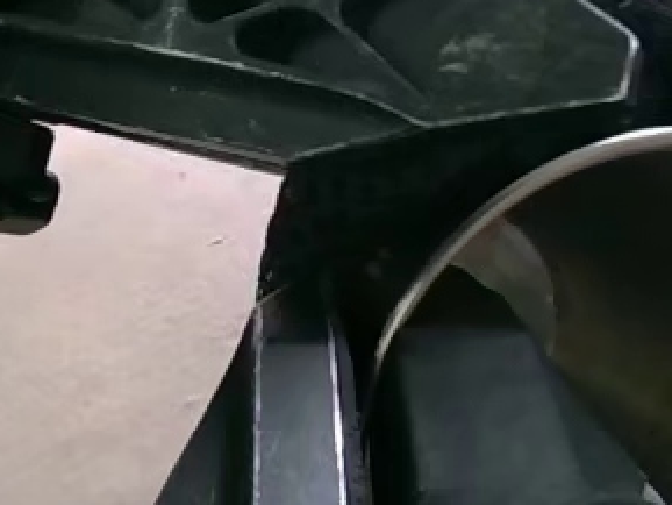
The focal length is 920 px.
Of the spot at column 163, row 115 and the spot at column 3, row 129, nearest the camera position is the spot at column 163, row 115.
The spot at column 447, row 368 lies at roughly 6.7 cm from the camera.
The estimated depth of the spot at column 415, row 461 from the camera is 6.2 cm.
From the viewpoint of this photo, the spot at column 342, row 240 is 7.5 cm away.
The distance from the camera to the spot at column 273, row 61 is 8.1 cm.
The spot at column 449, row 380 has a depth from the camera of 6.6 cm.
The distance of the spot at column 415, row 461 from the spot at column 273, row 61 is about 3.8 cm.
